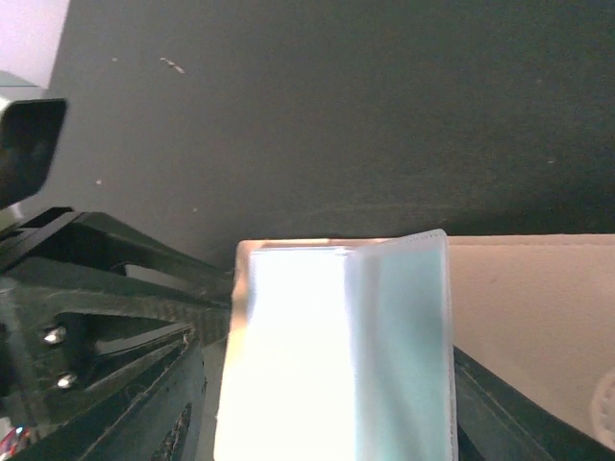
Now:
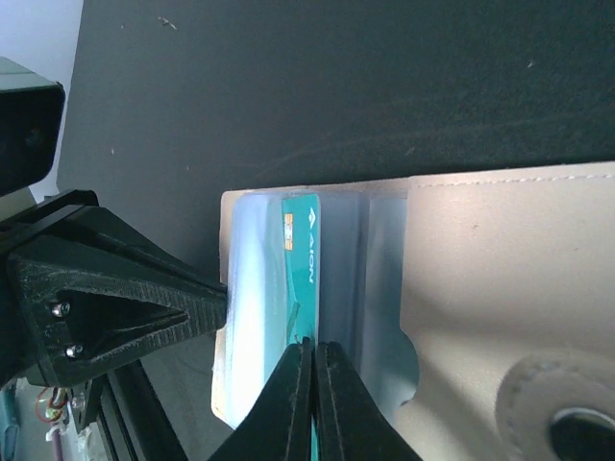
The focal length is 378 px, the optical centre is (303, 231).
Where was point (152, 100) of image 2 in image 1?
[151, 137]
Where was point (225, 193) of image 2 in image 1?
[243, 241]
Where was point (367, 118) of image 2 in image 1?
[396, 186]
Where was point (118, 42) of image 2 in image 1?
[109, 74]
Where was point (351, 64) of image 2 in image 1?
[379, 136]
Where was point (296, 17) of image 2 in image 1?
[320, 84]
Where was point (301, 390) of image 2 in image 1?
on the gripper
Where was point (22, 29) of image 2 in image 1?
out of view
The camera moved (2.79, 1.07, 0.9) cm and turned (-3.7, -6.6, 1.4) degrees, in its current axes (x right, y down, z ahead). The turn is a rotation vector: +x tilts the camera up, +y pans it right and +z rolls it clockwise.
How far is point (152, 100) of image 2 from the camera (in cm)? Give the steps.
Same point in image 1: (151, 137)
Lens distortion: small
Without the rotation = (151, 137) rotated by (3.7, 6.6, -1.4) degrees = (195, 118)
Disparity in x = 195 − 152 = 43 px
Pixels from centre = 195 − 303 = -108 px
Depth = (focal length × move right − pixels from centre × move ahead) ÷ disparity = (378 × 2.79 − (-108) × 0.9) ÷ 43 = (1054.62 − (-97.2)) ÷ 43 = 1151.82 ÷ 43 = 26.8 cm
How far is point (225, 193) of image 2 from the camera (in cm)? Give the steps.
Same point in image 1: (243, 241)
Lens distortion: small
Without the rotation = (243, 241) rotated by (3.7, 6.6, -1.4) degrees = (287, 217)
Disparity in x = 287 − 225 = 62 px
Pixels from centre = 287 − 303 = -16 px
Depth = (focal length × move right − pixels from centre × move ahead) ÷ disparity = (378 × 2.79 − (-16) × 0.9) ÷ 62 = (1054.62 − (-14.4)) ÷ 62 = 1069.02 ÷ 62 = 17.2 cm
